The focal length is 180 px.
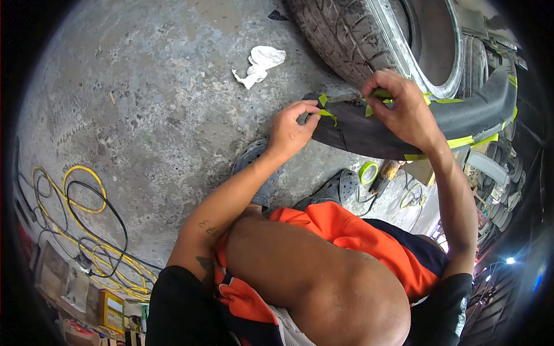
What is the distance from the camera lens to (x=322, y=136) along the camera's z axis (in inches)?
16.07

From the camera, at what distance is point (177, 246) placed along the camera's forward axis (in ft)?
0.806

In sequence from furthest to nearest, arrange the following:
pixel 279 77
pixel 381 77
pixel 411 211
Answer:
pixel 411 211 > pixel 279 77 > pixel 381 77

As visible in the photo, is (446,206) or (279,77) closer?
(446,206)

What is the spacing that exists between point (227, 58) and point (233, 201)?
0.953 ft

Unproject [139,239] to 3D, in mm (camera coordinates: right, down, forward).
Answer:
(-464, 186, 403)

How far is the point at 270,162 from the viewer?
0.322m

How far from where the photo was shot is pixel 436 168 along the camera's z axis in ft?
0.609

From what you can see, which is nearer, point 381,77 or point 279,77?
point 381,77

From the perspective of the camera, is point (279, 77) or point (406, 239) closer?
point (406, 239)

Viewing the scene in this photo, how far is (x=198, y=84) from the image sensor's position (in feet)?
0.963

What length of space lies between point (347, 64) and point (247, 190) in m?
0.312

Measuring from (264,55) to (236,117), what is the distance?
0.503 ft

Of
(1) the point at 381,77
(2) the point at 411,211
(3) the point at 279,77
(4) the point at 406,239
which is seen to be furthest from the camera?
(2) the point at 411,211

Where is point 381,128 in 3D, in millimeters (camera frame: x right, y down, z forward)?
(171, -93, 267)

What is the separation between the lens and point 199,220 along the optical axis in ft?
0.895

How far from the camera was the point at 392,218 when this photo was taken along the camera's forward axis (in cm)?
101.1

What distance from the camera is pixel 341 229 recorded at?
12.93 inches

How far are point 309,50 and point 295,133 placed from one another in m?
0.223

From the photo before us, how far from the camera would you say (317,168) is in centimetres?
53.2

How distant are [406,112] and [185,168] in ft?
1.457

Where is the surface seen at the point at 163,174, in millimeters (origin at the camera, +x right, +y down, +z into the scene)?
(-291, -17, 357)

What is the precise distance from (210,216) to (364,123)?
0.325 m
